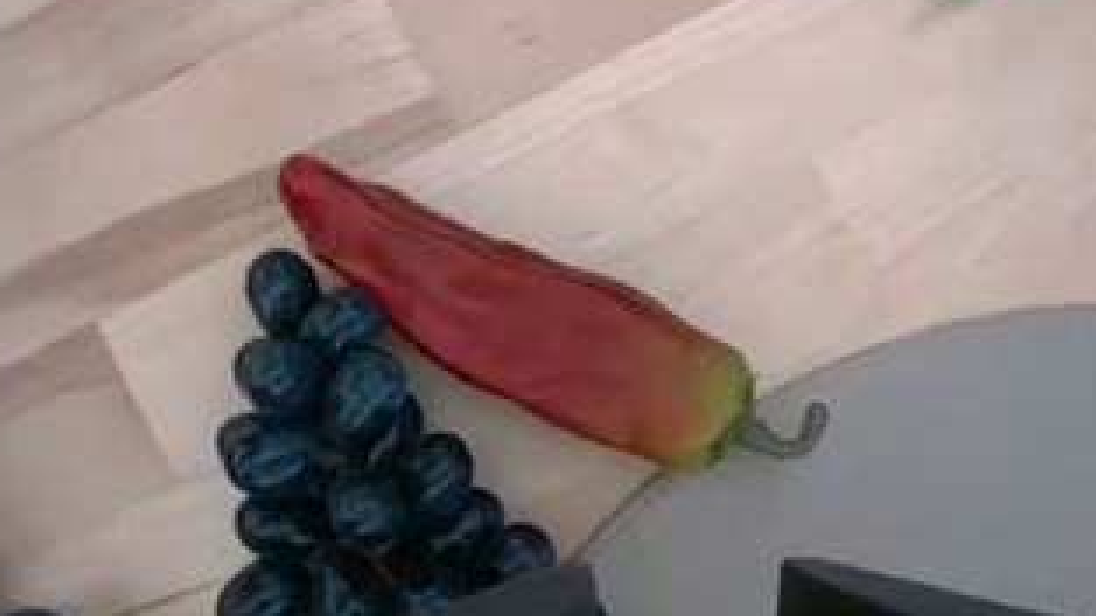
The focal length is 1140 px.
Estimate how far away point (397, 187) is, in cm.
29.5
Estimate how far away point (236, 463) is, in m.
0.26
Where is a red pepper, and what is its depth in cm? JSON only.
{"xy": [548, 337], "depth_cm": 27.1}
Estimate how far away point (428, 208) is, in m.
0.30
